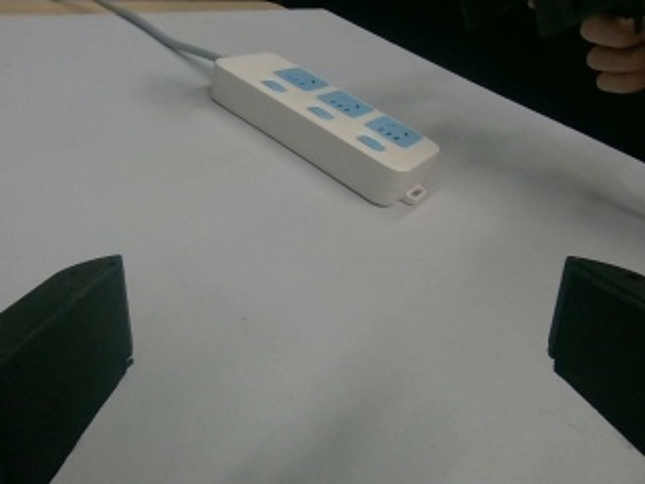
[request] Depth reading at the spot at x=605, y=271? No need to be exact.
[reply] about 3 in
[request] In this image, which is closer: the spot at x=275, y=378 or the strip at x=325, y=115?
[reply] the spot at x=275, y=378
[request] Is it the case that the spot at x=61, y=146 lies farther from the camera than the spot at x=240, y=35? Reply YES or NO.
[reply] NO
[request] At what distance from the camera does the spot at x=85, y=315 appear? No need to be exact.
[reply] about 3 in
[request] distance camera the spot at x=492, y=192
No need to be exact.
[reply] about 14 in
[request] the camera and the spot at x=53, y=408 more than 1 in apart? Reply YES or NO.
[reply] YES
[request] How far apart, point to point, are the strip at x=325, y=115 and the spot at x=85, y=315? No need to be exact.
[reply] about 10 in
